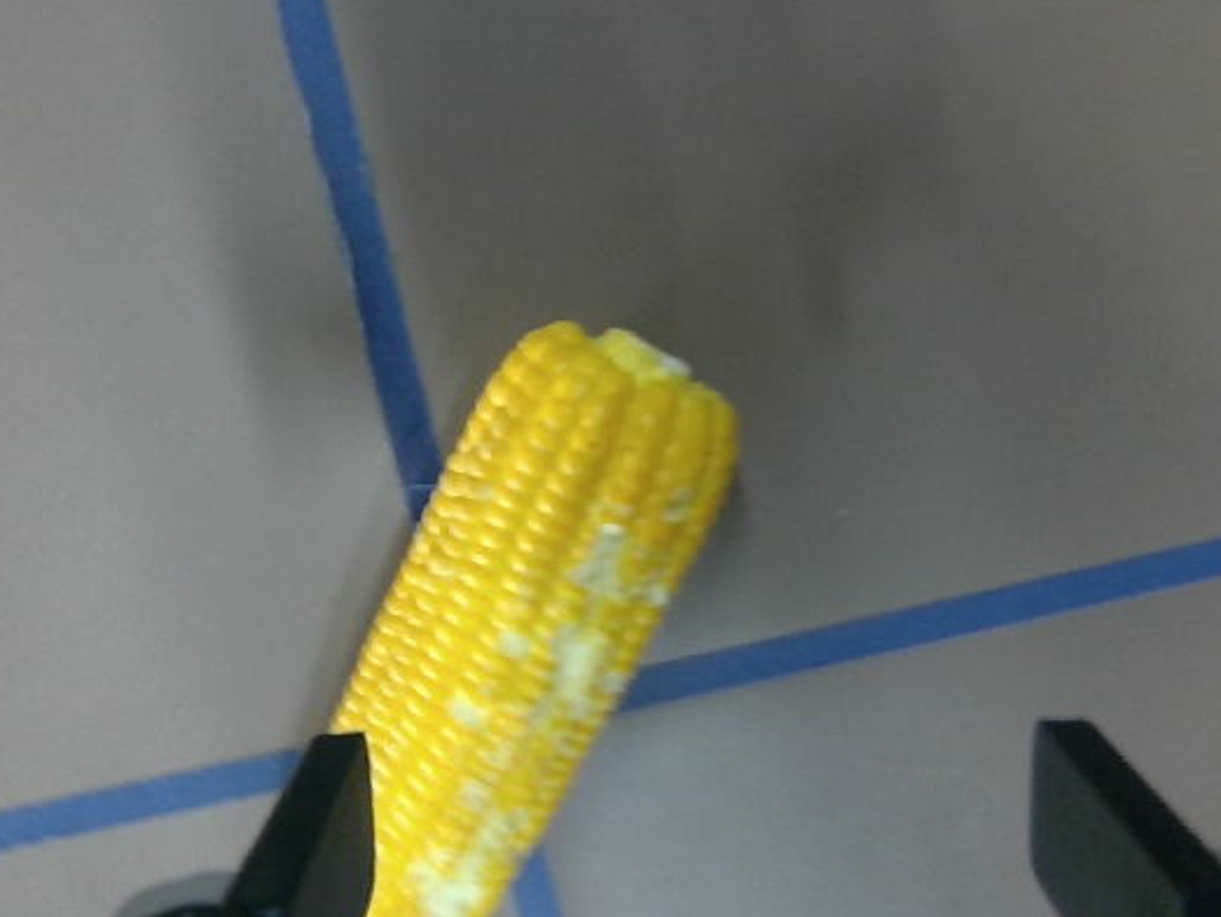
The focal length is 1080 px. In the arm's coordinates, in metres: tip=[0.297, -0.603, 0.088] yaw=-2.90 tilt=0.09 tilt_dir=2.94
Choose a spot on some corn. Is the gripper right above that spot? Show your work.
Corn: pixel (585, 480)
Spot straight below the gripper: (651, 613)
Gap right in the image ≈ -0.012 m
Gap up in the image ≈ 0.030 m
Image right, in the arm's axes = (cos(yaw), sin(yaw)) = (cos(-2.90), sin(-2.90)) = (-0.971, -0.239)
Image up, in the arm's axes = (-sin(yaw), cos(yaw)) = (0.239, -0.971)
Move = gap right × image right + gap up × image up = -0.012 × (-0.971, -0.239) + 0.030 × (0.239, -0.971) = (0.019, -0.026) m
New position = tip + move = (0.297, -0.603) + (0.019, -0.026) = (0.316, -0.629) m
Distance to move = √(0.019² + (-0.026)²) = 0.032 m
Lined up (within 0.02 m)? 0.032 ≥ 0.02, so no
